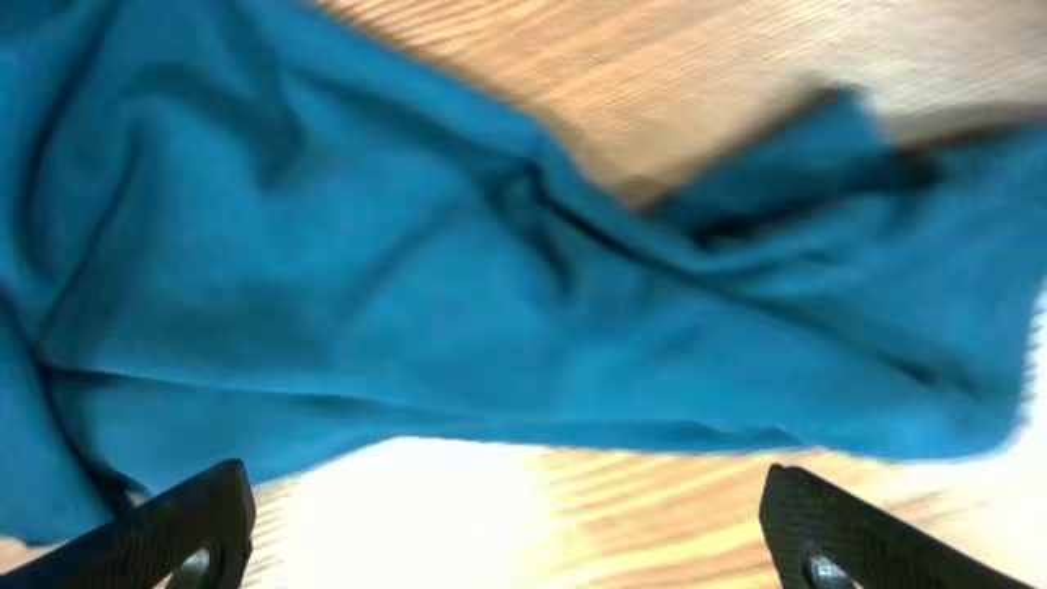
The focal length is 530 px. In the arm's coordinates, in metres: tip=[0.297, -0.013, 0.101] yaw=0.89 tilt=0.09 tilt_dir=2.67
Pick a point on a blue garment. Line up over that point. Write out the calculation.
Blue garment: pixel (324, 269)
Where the gripper would land: (524, 316)
Gap right in the picture ≈ -0.067 m
Gap up in the picture ≈ 0.013 m
Picture right, in the arm's axes = (cos(yaw), sin(yaw)) = (cos(0.89), sin(0.89)) = (0.629, 0.777)
Picture up, in the arm's axes = (-sin(yaw), cos(yaw)) = (-0.777, 0.629)
Move = gap right × picture right + gap up × picture up = -0.067 × (0.629, 0.777) + 0.013 × (-0.777, 0.629) = (-0.052, -0.044) m
Goal = tip + move = (0.297, -0.013) + (-0.052, -0.044) = (0.245, -0.057) m
Distance to move = √((-0.052)² + (-0.044)²) = 0.068 m
Lined up to begin with (within 0.02 m)? 0.068 ≥ 0.02, so no
